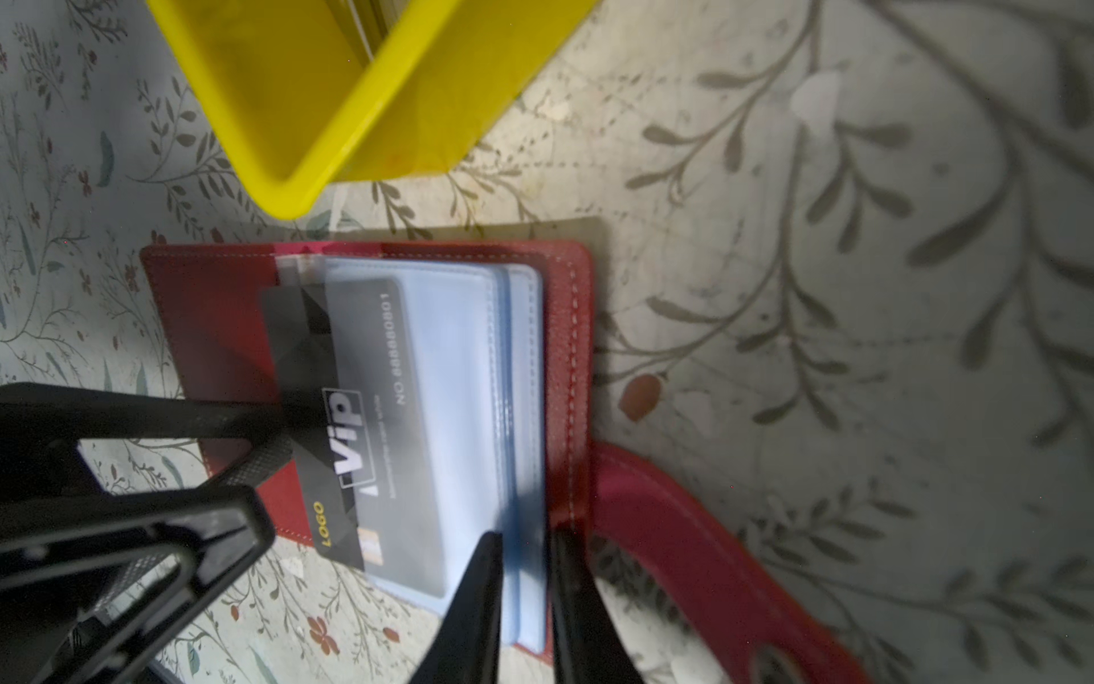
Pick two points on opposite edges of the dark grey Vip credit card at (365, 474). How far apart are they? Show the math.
Real size ≈ 7.9 cm
Edge pixels: (328, 283), (386, 578)
Apparent size = √((386 − 328)² + (578 − 283)²) = 301 px
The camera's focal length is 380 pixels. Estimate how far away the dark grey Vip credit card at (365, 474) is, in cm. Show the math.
Distance from the camera = focal length × real size ÷ apparent size = 380 × 7.9 ÷ 301 = 10.0 cm
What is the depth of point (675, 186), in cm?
7.1
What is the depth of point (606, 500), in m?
0.09
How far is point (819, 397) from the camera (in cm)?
6.7
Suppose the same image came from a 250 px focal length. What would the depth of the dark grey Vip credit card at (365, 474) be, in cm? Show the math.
Distance from the camera = focal length × real size ÷ apparent size = 250 × 7.9 ÷ 301 = 6.6 cm
